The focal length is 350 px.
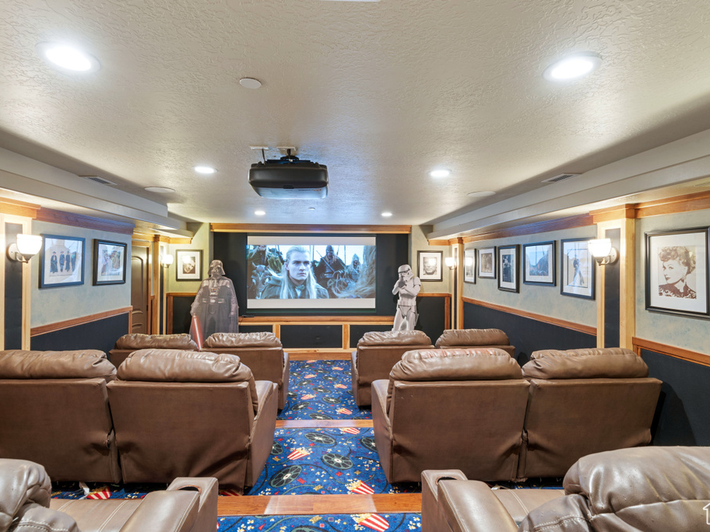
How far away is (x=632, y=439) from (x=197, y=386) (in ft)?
9.19

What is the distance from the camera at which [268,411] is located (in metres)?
2.61

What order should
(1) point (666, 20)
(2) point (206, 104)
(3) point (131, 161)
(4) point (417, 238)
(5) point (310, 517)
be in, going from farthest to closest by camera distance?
1. (4) point (417, 238)
2. (3) point (131, 161)
3. (5) point (310, 517)
4. (2) point (206, 104)
5. (1) point (666, 20)

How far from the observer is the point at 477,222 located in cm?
497

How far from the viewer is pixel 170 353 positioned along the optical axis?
2.19m

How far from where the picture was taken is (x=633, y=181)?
100 inches

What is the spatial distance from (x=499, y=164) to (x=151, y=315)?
6.43 meters

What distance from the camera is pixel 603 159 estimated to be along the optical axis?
265 centimetres

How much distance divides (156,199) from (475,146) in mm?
3735

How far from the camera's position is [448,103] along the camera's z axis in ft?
5.60

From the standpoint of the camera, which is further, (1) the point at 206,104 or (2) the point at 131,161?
(2) the point at 131,161

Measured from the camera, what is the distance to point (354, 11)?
106 cm

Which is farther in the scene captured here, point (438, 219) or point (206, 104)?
point (438, 219)

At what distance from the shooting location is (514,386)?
7.24ft

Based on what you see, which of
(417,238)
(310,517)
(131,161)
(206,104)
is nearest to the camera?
(206,104)

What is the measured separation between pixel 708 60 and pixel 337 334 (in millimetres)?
6230

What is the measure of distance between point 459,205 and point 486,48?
3.60 meters

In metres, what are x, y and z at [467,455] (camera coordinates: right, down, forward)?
(0.71, 1.21, 2.30)

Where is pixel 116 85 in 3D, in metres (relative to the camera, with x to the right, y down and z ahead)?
(-1.03, -0.78, 1.47)

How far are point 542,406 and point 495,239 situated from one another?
3.90 m

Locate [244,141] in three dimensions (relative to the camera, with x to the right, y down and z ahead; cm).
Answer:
(-70, -78, 218)

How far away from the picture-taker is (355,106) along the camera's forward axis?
5.67 ft

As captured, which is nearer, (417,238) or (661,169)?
(661,169)
